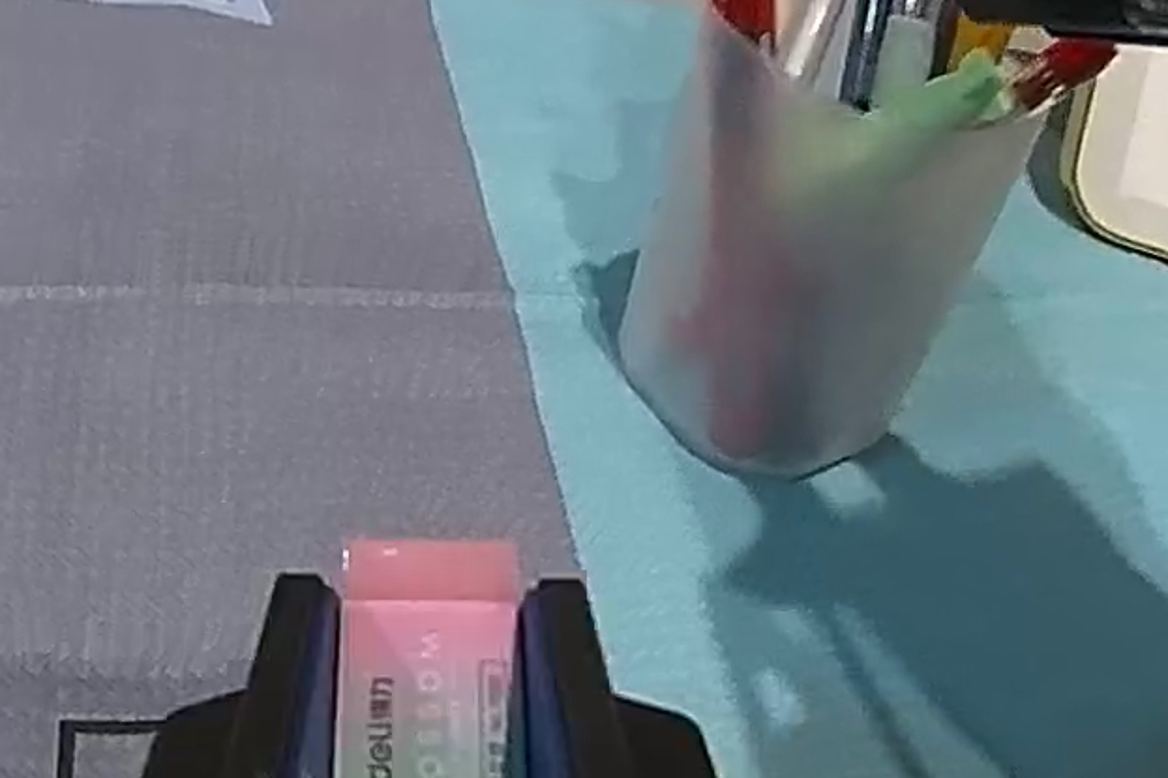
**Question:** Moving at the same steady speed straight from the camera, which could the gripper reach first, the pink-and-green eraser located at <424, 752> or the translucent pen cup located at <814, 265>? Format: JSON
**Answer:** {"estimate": "the pink-and-green eraser"}

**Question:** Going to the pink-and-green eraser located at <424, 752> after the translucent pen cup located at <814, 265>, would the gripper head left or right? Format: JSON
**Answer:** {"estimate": "left"}

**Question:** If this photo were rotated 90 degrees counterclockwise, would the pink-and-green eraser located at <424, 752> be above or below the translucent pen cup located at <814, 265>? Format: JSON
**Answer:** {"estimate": "below"}

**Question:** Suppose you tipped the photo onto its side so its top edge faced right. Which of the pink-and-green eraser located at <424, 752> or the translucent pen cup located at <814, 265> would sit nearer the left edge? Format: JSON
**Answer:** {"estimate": "the pink-and-green eraser"}

